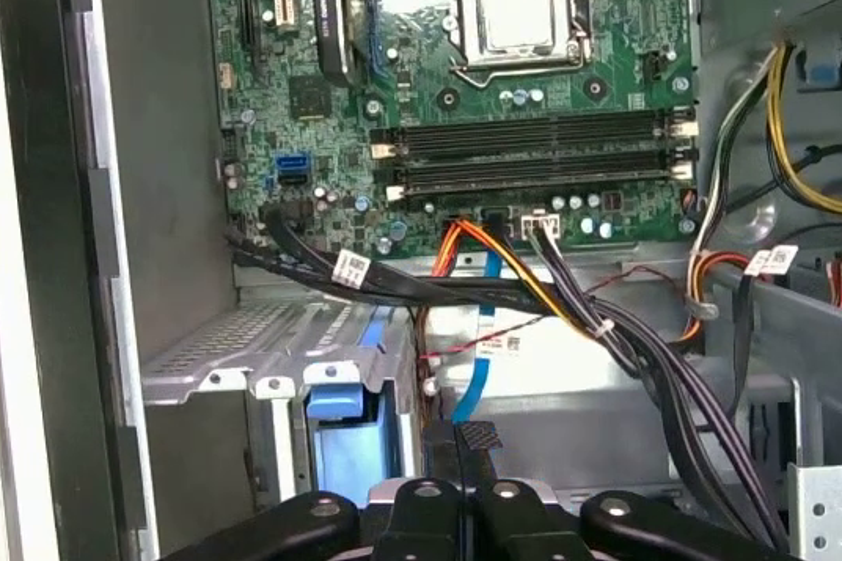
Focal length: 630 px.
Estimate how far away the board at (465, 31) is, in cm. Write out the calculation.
Physical size ≈ 24.5 cm
Endpoints: (216, 45), (686, 19)
Size in pixels = √((686 - 216)² + (45 - 19)²) = 471 px
Distance from the camera = focal length × physical size / size in pixels = 630 × 24.5 / 471 = 32.8 cm
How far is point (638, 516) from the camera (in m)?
0.11
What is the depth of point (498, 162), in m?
0.32
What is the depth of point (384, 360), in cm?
21.6
